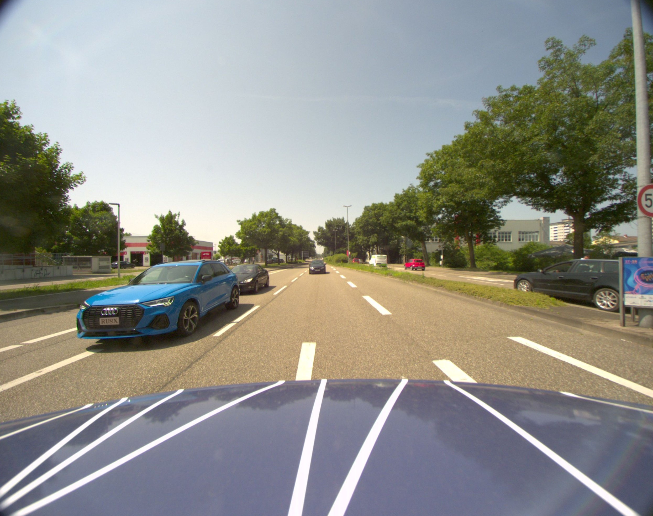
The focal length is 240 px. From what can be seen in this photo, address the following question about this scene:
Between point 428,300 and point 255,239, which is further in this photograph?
point 255,239

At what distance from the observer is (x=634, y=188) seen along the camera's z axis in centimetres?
1321

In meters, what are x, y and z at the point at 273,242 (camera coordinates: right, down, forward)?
(-10.32, -2.96, 46.59)

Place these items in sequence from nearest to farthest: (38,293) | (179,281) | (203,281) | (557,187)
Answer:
1. (203,281)
2. (179,281)
3. (38,293)
4. (557,187)

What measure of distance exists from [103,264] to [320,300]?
88.9 ft

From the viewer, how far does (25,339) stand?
561cm

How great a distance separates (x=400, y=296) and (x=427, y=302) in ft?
4.86

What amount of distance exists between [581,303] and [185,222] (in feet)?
132

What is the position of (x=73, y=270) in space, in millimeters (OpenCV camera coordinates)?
(-22673, 1090, 21165)

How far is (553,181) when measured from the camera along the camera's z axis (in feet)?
58.6

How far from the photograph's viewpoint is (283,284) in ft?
52.7

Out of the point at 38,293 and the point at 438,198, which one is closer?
the point at 38,293

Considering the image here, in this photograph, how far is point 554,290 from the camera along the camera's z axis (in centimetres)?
782

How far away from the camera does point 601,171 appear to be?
1546 cm

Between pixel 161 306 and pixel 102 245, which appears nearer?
pixel 161 306

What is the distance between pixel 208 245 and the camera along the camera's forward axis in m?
73.8

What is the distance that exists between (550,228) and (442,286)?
85793mm

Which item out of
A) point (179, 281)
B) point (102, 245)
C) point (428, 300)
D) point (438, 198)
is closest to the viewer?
point (179, 281)

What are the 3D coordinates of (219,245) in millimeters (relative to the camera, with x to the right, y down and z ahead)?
(-25573, -2928, 56847)

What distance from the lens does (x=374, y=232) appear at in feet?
199

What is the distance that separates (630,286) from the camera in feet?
14.0

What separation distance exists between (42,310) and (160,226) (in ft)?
99.1

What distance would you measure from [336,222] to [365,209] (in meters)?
15.4
